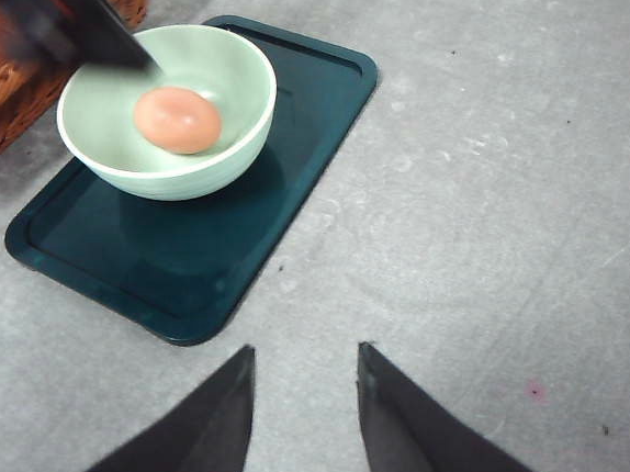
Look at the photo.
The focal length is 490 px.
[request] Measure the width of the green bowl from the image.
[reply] Approx. 5.0 inches
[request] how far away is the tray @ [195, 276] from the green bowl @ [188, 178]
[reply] Approx. 2.5 inches
